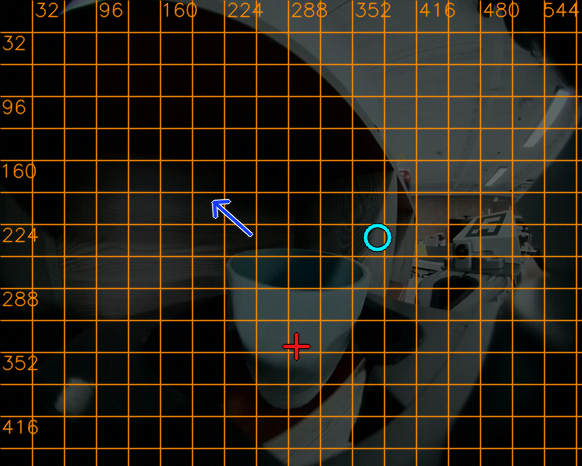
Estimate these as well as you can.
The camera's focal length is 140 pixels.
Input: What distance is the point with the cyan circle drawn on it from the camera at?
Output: I'd estimate 11.9 cm.
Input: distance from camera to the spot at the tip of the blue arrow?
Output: 13.4 cm from the camera.
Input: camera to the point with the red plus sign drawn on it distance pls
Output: That's 5.3 cm.
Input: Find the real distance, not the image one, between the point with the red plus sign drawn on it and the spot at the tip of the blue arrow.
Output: I'd say 14.4 cm.
